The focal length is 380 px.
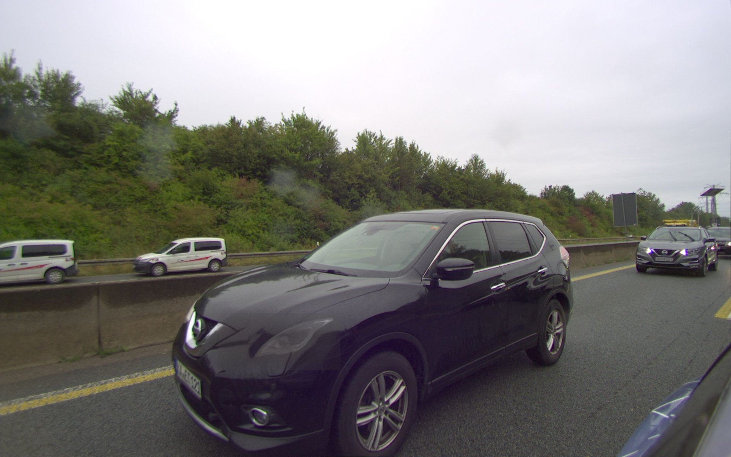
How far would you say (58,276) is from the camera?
16.0 m

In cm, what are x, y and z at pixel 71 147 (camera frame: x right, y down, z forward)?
(-2212, -559, 2886)

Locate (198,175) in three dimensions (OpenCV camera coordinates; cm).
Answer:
(-1279, -371, 2981)

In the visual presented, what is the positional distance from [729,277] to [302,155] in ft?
114

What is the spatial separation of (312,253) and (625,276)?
1148 cm

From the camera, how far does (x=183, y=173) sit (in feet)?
101

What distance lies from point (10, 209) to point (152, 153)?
10.2 metres

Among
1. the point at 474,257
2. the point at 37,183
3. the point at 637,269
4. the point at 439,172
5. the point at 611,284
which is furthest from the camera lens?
the point at 439,172

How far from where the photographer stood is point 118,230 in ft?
79.8

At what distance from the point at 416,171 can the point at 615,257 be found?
36.5 meters

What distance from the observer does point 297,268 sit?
3637 millimetres

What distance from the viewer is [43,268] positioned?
15.7m

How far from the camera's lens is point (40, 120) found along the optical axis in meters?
27.6

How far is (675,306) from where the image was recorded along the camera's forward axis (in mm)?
7234

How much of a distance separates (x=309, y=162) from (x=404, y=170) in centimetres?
1488

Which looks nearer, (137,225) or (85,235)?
(85,235)

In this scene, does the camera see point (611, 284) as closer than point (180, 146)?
Yes

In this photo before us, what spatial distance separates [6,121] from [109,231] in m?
14.1

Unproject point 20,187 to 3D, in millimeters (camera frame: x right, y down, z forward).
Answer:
(-22882, -2369, 25407)

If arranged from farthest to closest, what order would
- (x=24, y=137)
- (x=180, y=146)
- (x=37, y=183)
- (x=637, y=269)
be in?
(x=180, y=146) > (x=24, y=137) > (x=37, y=183) > (x=637, y=269)

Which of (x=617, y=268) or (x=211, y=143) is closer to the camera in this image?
(x=617, y=268)

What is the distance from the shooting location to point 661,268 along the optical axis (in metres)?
13.5

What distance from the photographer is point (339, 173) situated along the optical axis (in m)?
40.2
